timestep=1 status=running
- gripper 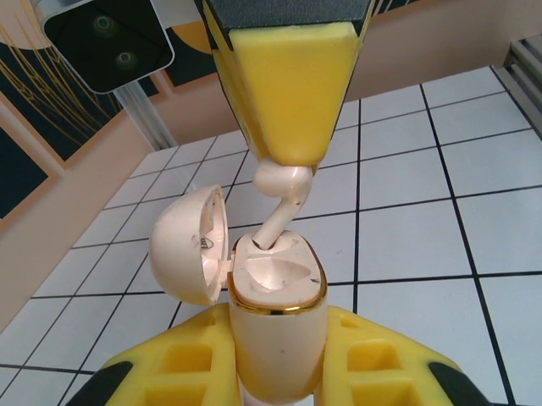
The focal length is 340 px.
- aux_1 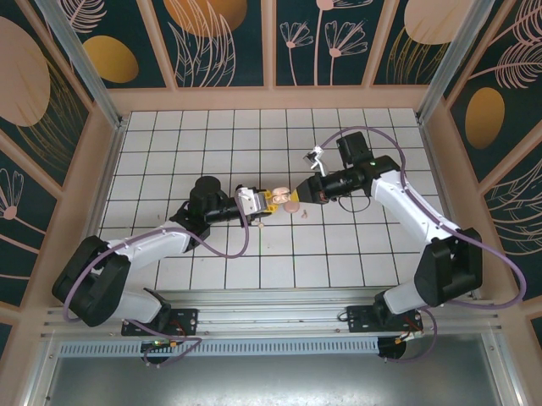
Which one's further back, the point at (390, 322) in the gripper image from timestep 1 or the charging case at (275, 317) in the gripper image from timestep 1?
It's the point at (390, 322) in the gripper image from timestep 1.
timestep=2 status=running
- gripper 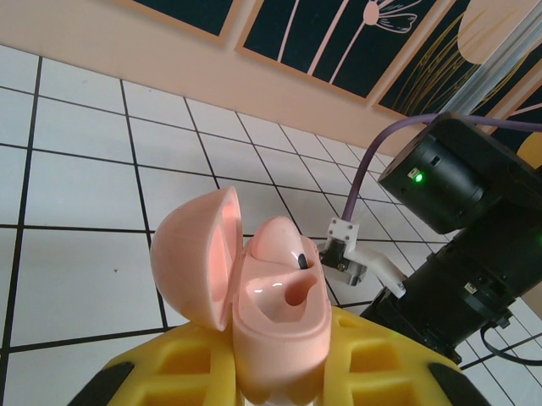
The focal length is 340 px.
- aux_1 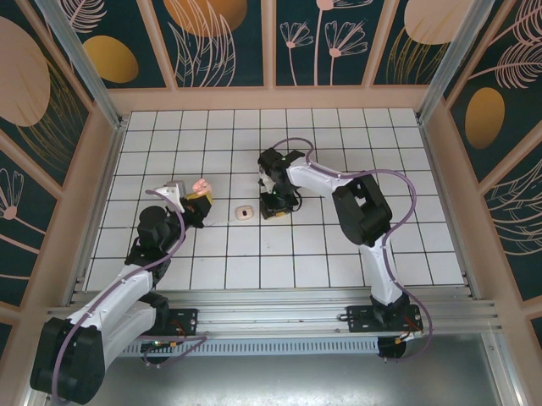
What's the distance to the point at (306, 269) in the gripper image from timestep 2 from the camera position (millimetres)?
It's roughly 81 mm from the lens.
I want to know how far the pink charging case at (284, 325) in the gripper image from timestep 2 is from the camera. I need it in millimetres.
63 mm or so.
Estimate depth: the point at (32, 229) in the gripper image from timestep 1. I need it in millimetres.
Around 534 mm.
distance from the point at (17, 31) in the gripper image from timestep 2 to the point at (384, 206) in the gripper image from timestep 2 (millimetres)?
About 621 mm apart.
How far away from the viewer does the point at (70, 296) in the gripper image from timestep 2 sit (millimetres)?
Around 243 mm.
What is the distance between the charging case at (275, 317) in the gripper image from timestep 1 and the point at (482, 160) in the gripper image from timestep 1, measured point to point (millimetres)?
398 mm
